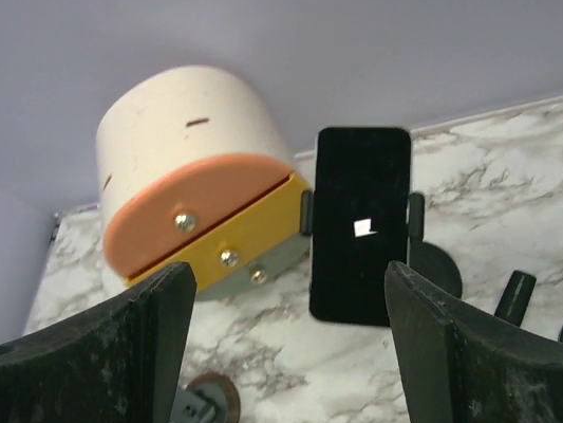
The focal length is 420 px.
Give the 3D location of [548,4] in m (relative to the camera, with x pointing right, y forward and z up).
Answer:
(0.276, 0.413, 0.214)

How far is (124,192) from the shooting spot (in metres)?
0.396

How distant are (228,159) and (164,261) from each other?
0.449ft

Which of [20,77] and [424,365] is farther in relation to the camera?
[20,77]

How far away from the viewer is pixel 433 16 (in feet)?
1.422

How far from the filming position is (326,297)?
0.980 ft

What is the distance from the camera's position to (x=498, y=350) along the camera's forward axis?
69 millimetres

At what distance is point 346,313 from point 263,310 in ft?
0.927

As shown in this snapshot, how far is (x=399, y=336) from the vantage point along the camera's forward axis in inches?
4.94

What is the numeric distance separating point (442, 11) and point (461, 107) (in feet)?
0.534

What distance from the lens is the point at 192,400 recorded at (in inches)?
18.38

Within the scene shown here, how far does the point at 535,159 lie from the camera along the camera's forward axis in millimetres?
491

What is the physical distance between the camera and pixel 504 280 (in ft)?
1.461

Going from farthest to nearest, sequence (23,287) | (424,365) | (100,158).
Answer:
(23,287)
(100,158)
(424,365)

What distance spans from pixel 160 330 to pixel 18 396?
5.6cm

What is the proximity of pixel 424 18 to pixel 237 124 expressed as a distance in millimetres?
231

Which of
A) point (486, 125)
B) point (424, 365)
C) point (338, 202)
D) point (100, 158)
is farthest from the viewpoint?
point (486, 125)

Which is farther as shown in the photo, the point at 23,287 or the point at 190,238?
the point at 23,287

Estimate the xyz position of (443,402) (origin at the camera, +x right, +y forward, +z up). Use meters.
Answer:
(0.035, 0.086, -0.041)

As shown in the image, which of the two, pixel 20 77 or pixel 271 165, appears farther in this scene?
pixel 20 77

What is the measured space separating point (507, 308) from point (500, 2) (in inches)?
12.47

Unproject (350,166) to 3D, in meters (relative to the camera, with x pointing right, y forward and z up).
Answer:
(0.050, 0.298, 0.032)

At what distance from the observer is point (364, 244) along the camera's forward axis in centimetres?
29.4
